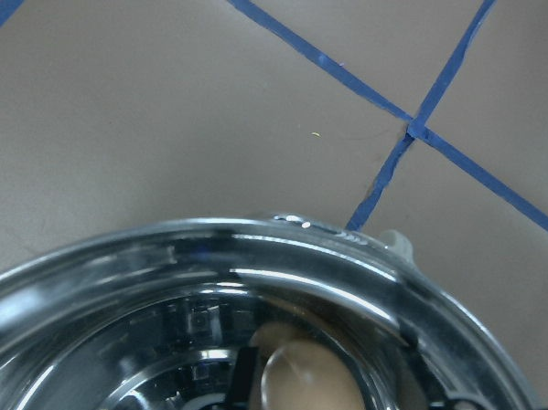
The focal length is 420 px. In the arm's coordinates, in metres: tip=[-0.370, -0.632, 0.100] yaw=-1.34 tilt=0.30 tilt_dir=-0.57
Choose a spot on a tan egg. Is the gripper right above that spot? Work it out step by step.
Tan egg: pixel (312, 396)
Where the gripper would land: (314, 360)
Error right in the image ~ -0.003 m
Error up in the image ~ -0.012 m
Image right, in the arm's axes = (cos(yaw), sin(yaw)) = (cos(-1.34), sin(-1.34)) = (0.229, -0.973)
Image up, in the arm's axes = (-sin(yaw), cos(yaw)) = (0.973, 0.229)
Move = error right * image right + error up * image up = -0.003 * (0.229, -0.973) + (-0.012) * (0.973, 0.229) = (-0.012, 0.000) m
New position = tip + move = (-0.370, -0.632) + (-0.012, 0.000) = (-0.382, -0.632) m
Length of the move = sqrt((-0.012)**2 + 0.000**2) = 0.012 m
Lined up (within 0.02 m)? 0.012 < 0.02, so yes
